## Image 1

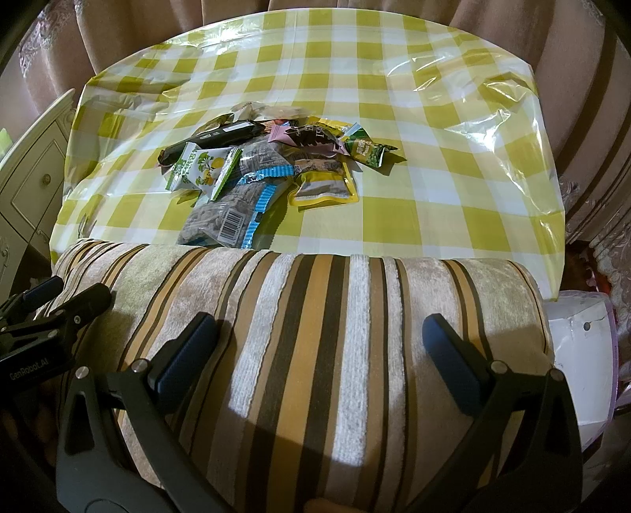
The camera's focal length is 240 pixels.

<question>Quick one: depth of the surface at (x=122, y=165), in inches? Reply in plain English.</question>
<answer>The surface at (x=122, y=165) has a depth from the camera of 12 inches.</answer>
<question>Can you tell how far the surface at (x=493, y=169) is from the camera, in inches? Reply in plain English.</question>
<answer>The range from the camera to the surface at (x=493, y=169) is 10 inches.</answer>
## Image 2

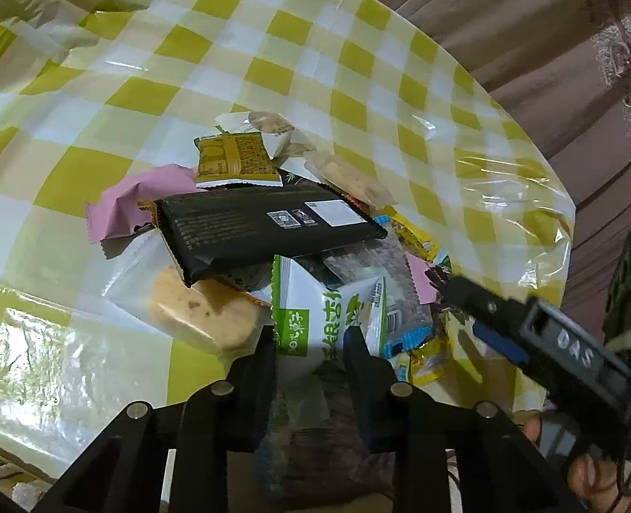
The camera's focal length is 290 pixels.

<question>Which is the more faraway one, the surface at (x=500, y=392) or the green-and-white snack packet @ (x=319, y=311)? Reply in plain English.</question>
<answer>Measured from the camera, the farther of the surface at (x=500, y=392) and the green-and-white snack packet @ (x=319, y=311) is the surface at (x=500, y=392).</answer>
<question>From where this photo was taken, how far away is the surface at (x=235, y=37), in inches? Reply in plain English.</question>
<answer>Relative to the camera, the surface at (x=235, y=37) sits at a depth of 11 inches.</answer>
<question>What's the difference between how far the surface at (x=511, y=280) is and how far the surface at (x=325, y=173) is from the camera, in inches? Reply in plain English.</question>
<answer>The range offset of the surface at (x=511, y=280) beyond the surface at (x=325, y=173) is 5 inches.</answer>
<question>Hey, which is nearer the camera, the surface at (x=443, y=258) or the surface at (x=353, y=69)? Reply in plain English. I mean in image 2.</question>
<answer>Of the surface at (x=443, y=258) and the surface at (x=353, y=69), the lower depth value goes to the surface at (x=443, y=258).</answer>
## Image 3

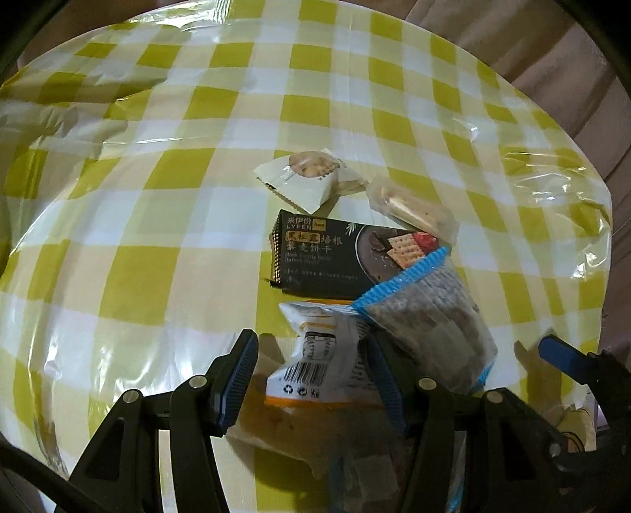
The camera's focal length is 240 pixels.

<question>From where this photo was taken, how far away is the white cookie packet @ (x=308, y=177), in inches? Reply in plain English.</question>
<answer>The white cookie packet @ (x=308, y=177) is at a depth of 7 inches.</answer>
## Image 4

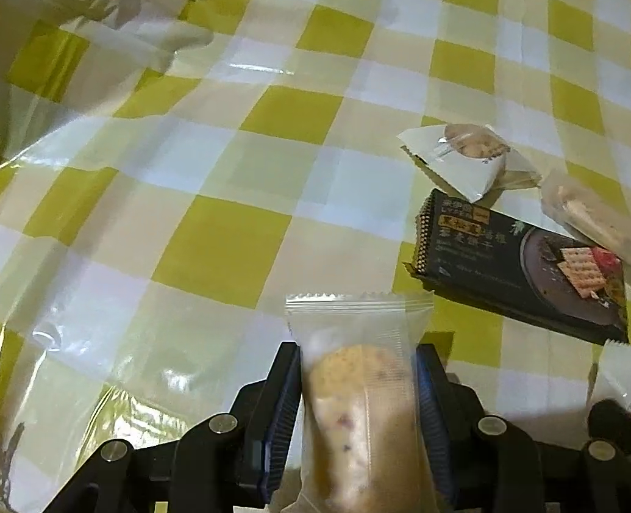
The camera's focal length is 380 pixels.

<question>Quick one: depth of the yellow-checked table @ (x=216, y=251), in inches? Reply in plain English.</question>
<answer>The distance between the lens and the yellow-checked table @ (x=216, y=251) is 7 inches.</answer>
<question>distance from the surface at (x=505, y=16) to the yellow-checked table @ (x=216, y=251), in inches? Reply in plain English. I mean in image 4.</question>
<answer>From the surface at (x=505, y=16) to the yellow-checked table @ (x=216, y=251) it is 13 inches.</answer>
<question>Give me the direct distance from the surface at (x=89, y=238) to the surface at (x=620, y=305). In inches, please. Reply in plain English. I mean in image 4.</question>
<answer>The surface at (x=89, y=238) and the surface at (x=620, y=305) sit about 11 inches from each other.</answer>
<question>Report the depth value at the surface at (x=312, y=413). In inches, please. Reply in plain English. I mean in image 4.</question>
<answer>The estimated depth of the surface at (x=312, y=413) from the camera is 4 inches.</answer>
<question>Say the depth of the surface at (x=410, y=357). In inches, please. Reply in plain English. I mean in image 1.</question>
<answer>The camera is separated from the surface at (x=410, y=357) by 4 inches.</answer>
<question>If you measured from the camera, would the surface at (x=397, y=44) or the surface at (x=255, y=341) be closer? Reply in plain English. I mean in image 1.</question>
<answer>From the camera's viewpoint, the closer of the surface at (x=397, y=44) and the surface at (x=255, y=341) is the surface at (x=255, y=341).</answer>
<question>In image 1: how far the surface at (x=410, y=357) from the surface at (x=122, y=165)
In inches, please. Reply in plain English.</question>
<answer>A straight line from the surface at (x=410, y=357) to the surface at (x=122, y=165) would be 19 inches long.</answer>
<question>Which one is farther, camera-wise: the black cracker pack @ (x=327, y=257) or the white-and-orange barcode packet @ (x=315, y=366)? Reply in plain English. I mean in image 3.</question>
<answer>In terms of distance to the camera, between the black cracker pack @ (x=327, y=257) and the white-and-orange barcode packet @ (x=315, y=366) the larger belongs to the black cracker pack.</answer>
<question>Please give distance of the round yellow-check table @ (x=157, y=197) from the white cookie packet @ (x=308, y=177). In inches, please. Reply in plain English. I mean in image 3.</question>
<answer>The distance separating the round yellow-check table @ (x=157, y=197) and the white cookie packet @ (x=308, y=177) is roughly 5 inches.</answer>
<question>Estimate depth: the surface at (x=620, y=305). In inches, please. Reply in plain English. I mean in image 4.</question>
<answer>Measured from the camera, the surface at (x=620, y=305) is 6 inches away.</answer>
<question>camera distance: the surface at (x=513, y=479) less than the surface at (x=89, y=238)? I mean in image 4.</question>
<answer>Yes</answer>
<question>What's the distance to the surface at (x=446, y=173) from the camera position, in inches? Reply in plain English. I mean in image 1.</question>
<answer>From the lens, the surface at (x=446, y=173) is about 10 inches away.</answer>
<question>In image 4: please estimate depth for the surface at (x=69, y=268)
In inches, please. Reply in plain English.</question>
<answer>The surface at (x=69, y=268) lies at roughly 7 inches from the camera.</answer>
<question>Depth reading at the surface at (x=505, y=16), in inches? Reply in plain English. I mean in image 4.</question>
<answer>Along the camera's viewing axis, the surface at (x=505, y=16) is 11 inches out.</answer>
